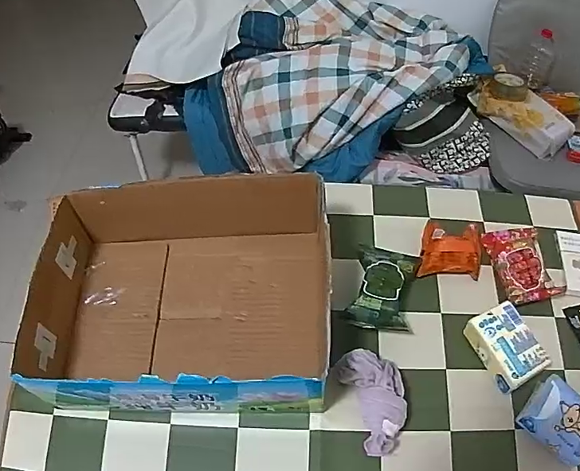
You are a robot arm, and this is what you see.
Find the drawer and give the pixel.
I can't find the drawer in this picture.
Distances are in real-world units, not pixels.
How far off is pixel x=209, y=328 from pixel x=123, y=13?
About 107.8 in
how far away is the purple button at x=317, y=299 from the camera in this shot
I can't spot any purple button.
